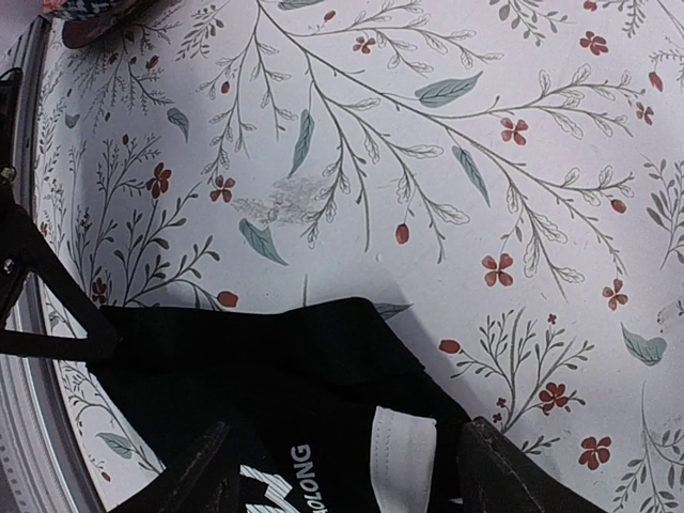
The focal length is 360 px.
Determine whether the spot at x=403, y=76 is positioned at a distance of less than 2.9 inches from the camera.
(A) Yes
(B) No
B

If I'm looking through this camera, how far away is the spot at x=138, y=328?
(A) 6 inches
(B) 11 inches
A

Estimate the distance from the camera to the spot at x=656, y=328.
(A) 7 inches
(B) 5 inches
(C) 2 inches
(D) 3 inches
B

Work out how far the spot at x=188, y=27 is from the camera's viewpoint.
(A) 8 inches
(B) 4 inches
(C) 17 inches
A

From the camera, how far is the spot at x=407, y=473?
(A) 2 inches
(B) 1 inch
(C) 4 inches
C

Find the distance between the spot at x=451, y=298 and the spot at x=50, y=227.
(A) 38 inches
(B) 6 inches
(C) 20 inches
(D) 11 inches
D

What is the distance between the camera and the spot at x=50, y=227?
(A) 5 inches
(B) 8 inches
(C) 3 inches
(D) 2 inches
B

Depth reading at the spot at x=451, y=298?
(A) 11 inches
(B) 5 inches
B

